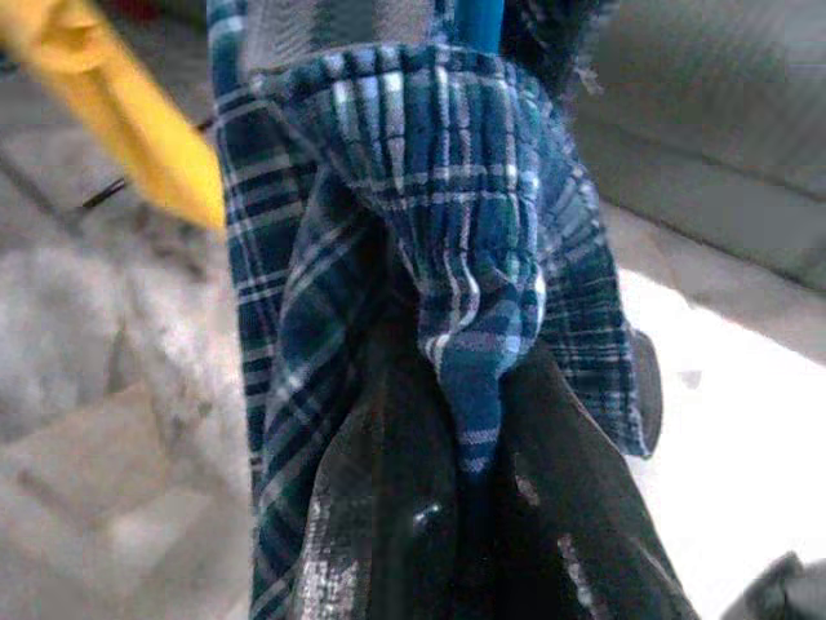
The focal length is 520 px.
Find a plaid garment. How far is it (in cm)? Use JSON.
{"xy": [434, 145], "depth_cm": 6.2}
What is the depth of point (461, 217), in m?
0.063
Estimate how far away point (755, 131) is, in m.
0.683
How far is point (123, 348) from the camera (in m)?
0.852
